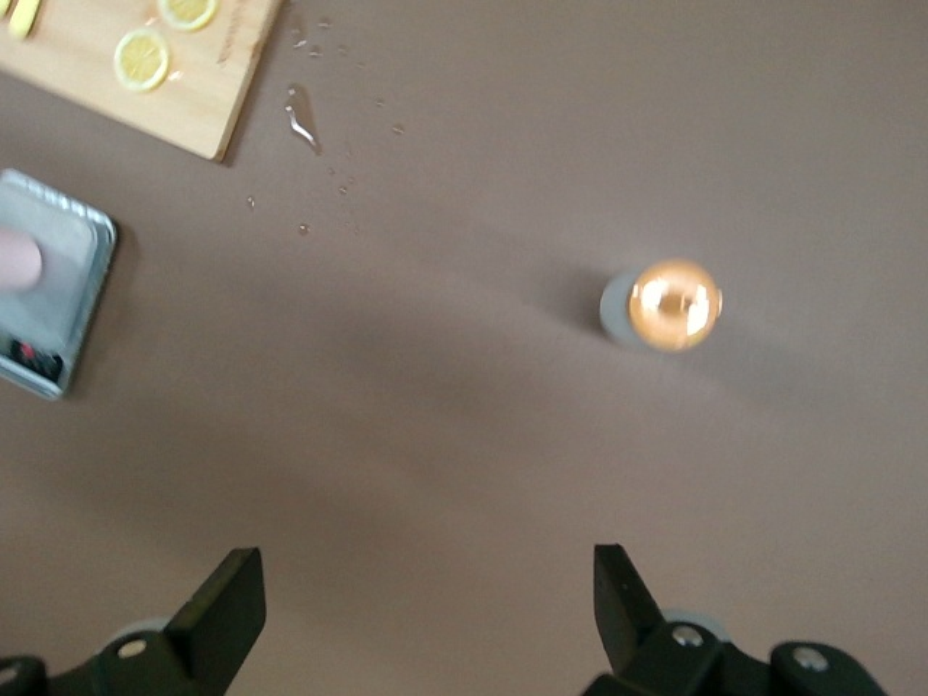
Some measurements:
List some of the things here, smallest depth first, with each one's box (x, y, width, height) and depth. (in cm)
1. pink round object: [0, 228, 42, 63], 53.6 cm
2. lemon slice: [113, 29, 57, 64], 54.6 cm
3. wooden cutting board: [0, 0, 283, 160], 56.1 cm
4. clear plastic container: [0, 170, 116, 229], 56.5 cm

